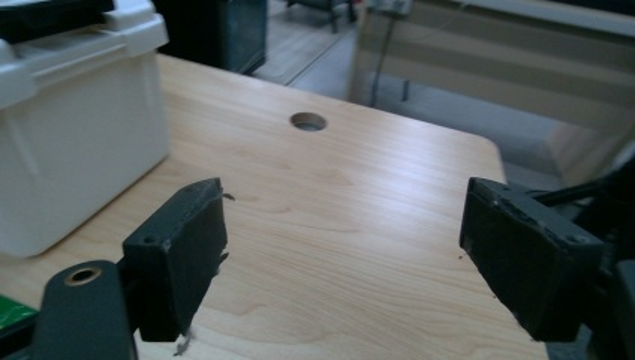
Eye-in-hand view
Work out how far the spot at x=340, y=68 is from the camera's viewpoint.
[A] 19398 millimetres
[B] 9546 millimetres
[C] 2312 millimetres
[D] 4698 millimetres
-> C
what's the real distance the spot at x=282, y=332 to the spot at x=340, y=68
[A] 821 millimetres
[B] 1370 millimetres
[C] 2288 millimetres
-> C
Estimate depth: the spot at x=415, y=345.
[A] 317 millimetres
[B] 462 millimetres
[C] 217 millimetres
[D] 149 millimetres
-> C
